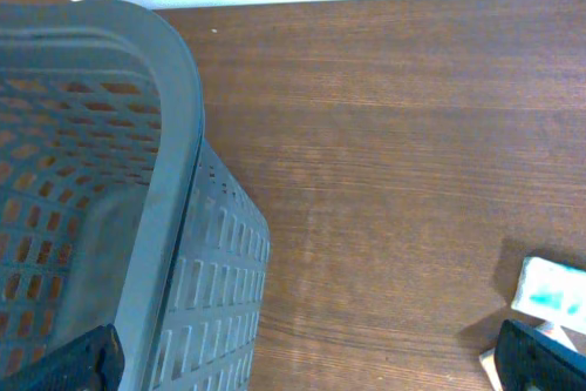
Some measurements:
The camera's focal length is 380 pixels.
<question>The grey perforated plastic basket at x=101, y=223: how far in front of the fingers, along the direction the hand points? No need to be exact. Use a full sentence.</question>
<answer>Moving straight along its axis, the tool tip reaches the level of the grey perforated plastic basket after 33 centimeters.</answer>
<question>The grey perforated plastic basket, relative to the gripper: left side or right side? Use a full sentence.</question>
<answer>To center on the grey perforated plastic basket, the arm must translate left.</answer>
